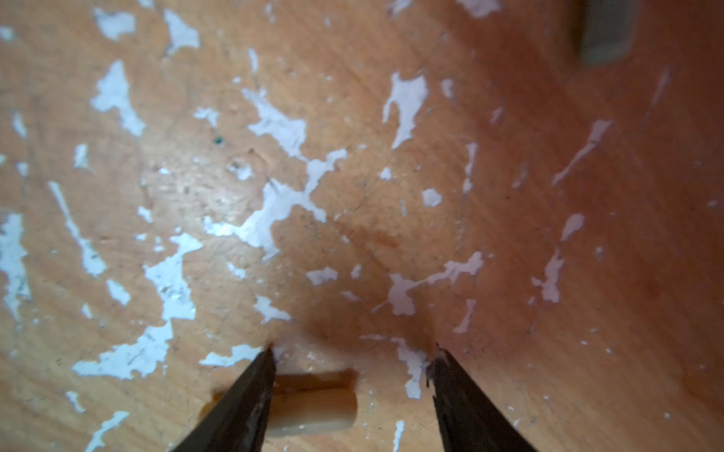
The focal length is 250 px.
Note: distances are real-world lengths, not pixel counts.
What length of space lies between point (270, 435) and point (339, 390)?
0.099ft

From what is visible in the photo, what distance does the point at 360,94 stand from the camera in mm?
73

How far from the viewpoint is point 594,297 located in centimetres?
9.7

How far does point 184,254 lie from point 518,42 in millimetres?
118

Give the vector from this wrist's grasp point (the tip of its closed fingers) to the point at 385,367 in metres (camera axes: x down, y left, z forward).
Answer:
(0.005, -0.012, 0.007)

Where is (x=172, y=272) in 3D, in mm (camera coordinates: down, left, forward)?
(16, 61, 85)

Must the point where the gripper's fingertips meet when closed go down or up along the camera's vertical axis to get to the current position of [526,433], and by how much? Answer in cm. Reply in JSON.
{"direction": "down", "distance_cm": 4.2}

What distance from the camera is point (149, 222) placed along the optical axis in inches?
3.16

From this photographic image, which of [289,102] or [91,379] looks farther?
[91,379]

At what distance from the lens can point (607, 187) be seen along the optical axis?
8.5cm

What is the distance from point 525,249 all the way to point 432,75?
0.06 m

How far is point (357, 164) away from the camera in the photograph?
78 millimetres

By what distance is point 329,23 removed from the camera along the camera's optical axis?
67 millimetres

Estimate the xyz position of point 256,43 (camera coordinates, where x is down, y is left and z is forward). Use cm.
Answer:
(-4.4, 2.6, 6.8)

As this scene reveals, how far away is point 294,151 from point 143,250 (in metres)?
0.06

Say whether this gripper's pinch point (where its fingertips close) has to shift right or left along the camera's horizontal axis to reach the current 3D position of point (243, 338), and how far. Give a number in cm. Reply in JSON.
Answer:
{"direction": "left", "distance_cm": 4.2}

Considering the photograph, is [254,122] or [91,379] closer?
[254,122]

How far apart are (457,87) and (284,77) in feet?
0.16

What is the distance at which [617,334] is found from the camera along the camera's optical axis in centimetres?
10.3

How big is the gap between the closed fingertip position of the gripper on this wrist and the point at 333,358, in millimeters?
10

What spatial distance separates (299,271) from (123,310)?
64 millimetres

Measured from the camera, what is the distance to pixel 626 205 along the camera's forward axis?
0.09m

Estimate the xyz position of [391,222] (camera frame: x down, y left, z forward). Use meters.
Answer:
(0.001, -0.012, 0.084)

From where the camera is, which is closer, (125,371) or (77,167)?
(77,167)

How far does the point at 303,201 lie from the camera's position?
0.08 metres
